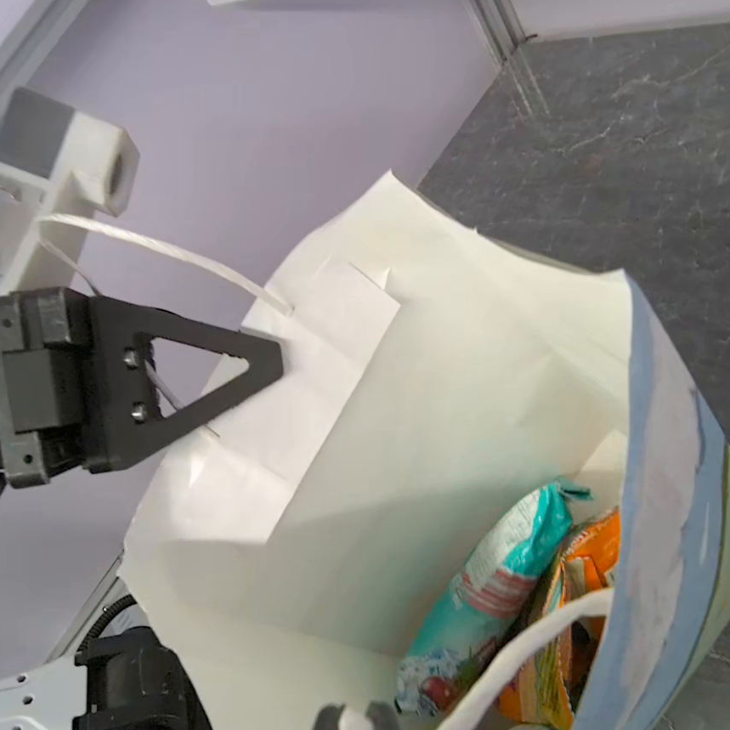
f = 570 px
How long is the teal snack packet near (486, 595) at its longest point? -> approx. 13.6 cm
depth of the teal snack packet near (486, 595) -> approx. 30.1 cm
